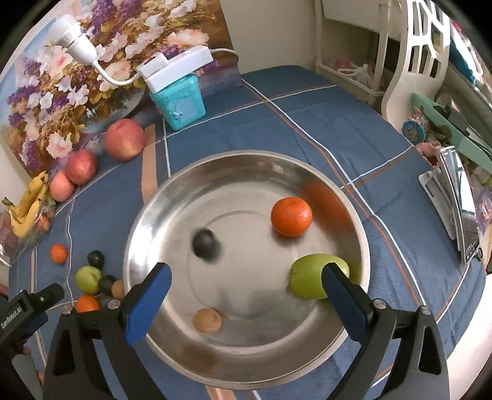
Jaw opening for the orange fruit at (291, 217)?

4 centimetres.

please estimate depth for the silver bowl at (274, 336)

14 centimetres.

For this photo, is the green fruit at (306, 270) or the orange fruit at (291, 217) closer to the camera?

The green fruit.

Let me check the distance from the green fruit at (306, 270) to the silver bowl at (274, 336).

7 centimetres.

